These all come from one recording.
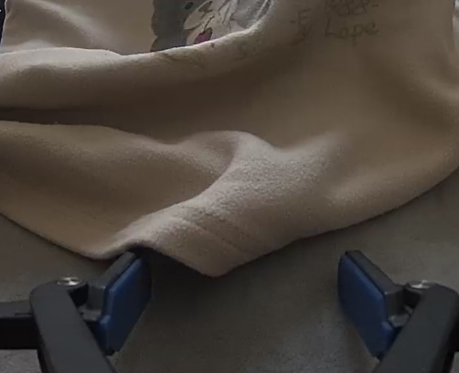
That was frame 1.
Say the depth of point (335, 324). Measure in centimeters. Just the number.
15.1
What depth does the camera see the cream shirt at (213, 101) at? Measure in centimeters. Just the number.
18.3
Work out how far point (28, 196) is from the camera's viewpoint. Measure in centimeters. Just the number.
17.2
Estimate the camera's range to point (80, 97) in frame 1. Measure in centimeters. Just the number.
17.7
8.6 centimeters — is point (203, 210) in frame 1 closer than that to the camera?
No.
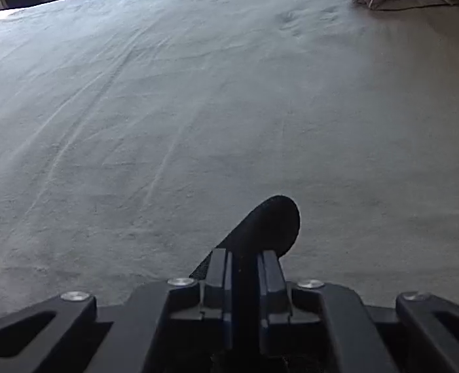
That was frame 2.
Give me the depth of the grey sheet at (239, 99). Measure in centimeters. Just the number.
64.7
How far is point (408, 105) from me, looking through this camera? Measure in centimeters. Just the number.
53.3
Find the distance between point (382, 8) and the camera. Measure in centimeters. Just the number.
75.4
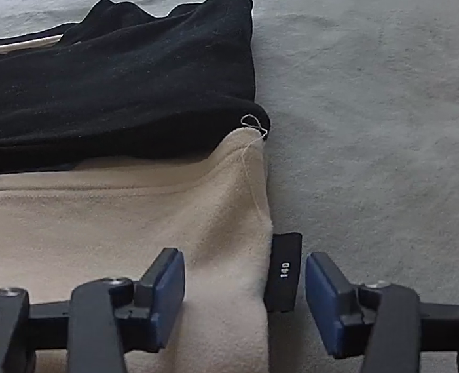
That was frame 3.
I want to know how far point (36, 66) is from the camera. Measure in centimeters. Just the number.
32.5
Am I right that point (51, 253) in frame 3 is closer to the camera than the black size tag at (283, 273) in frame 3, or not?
No.
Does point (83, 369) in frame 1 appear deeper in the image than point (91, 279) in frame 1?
No.
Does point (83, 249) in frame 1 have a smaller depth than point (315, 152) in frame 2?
Yes.
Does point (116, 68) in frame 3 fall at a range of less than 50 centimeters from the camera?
Yes.
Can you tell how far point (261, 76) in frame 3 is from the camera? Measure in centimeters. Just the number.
29.3
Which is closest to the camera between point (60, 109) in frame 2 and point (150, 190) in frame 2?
point (150, 190) in frame 2
